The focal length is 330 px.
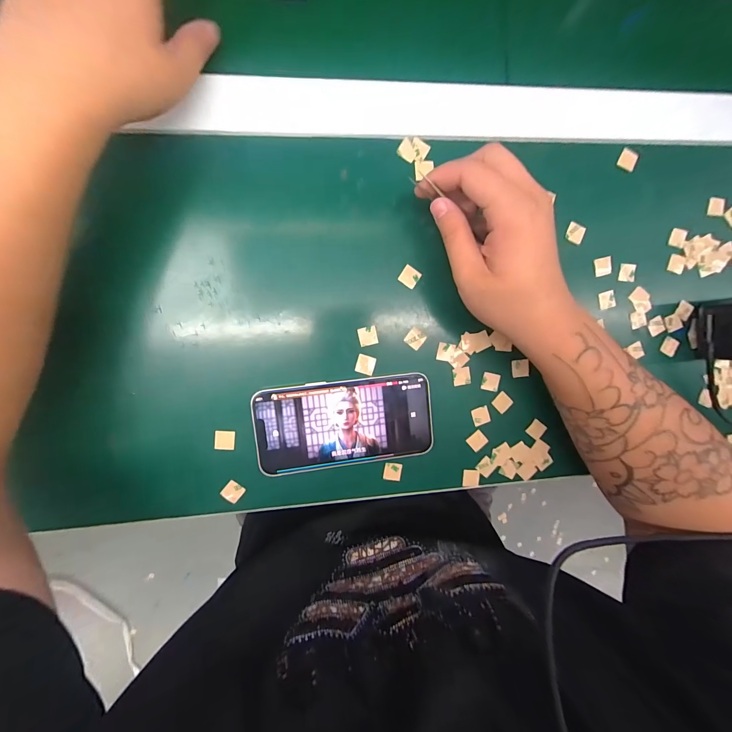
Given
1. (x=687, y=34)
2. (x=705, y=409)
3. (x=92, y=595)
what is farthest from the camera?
(x=92, y=595)

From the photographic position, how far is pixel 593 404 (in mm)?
244

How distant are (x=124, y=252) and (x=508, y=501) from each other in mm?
1253

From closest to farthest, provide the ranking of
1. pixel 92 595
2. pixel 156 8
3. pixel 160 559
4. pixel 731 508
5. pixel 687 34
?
pixel 156 8
pixel 731 508
pixel 687 34
pixel 92 595
pixel 160 559

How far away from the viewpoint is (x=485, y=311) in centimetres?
23.7

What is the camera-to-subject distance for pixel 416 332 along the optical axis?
283 mm

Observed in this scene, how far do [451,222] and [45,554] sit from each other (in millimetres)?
1257

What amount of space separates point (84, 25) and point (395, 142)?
0.194 m

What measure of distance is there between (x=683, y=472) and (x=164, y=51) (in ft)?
1.458

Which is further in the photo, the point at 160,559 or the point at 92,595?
the point at 160,559

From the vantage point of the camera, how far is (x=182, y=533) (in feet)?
3.590

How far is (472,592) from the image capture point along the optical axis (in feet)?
0.755

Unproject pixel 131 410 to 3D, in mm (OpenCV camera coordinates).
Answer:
(-190, 36, 271)

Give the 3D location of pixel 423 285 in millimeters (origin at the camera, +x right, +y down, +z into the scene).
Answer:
(48, -68, 281)

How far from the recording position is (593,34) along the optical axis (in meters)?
0.695

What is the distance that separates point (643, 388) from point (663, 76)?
2.471 feet

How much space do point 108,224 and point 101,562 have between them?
1124mm

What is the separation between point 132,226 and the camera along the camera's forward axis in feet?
0.857

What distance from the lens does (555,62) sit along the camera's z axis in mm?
781

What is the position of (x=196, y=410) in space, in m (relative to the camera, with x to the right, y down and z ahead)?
(-0.143, 0.038, 0.282)

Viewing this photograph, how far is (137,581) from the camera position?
1003 millimetres

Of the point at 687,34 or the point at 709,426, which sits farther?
the point at 687,34
